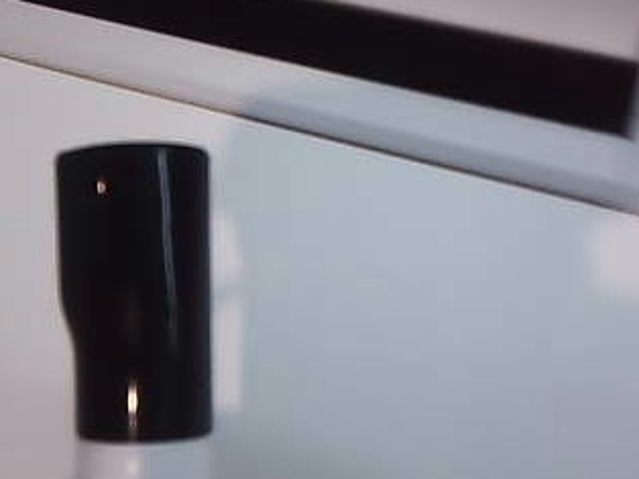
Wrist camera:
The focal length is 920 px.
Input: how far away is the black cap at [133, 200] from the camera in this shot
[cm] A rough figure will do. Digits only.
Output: 10
